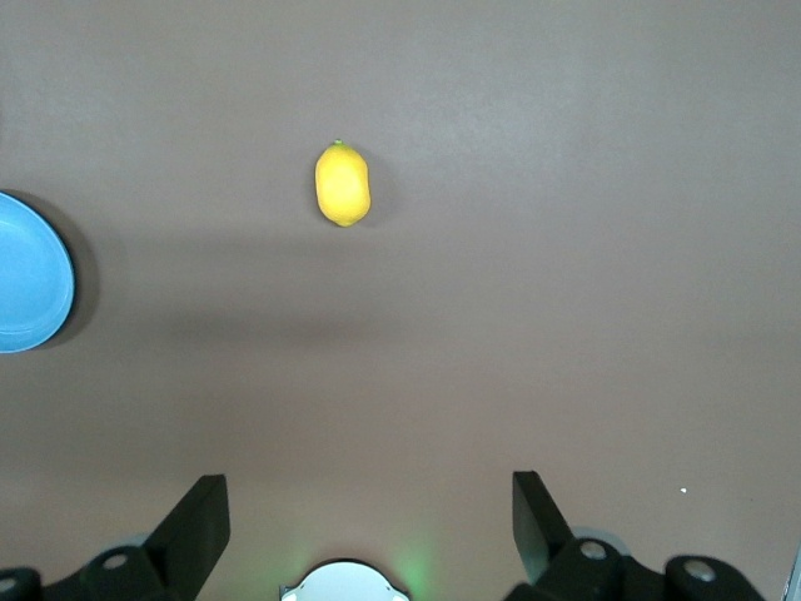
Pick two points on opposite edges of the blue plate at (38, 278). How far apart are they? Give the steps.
Physical size ≈ 15.7 cm
Edge pixels: (37, 214), (37, 344)
Size in the image = 344 − 214 = 130 px
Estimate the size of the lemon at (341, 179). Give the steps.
Physical size ≈ 9.2 cm
Edge pixels: (338, 140), (346, 225)
Size in the image = √((346 − 338)² + (225 − 140)²) = 85 px
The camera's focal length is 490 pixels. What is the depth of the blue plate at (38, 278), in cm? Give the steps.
Distance = focal length × physical size ÷ size in the image = 490 × 15.7 ÷ 130 = 59.2 cm
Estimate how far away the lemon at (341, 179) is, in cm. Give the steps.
Distance = focal length × physical size ÷ size in the image = 490 × 9.2 ÷ 85 = 53.0 cm
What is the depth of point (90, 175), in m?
0.555
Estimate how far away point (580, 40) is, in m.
0.527
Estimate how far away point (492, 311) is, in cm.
60.6
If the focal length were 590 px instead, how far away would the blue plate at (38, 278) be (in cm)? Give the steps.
Distance = focal length × physical size ÷ size in the image = 590 × 15.7 ÷ 130 = 71.3 cm
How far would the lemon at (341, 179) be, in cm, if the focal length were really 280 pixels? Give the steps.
Distance = focal length × physical size ÷ size in the image = 280 × 9.2 ÷ 85 = 30.3 cm
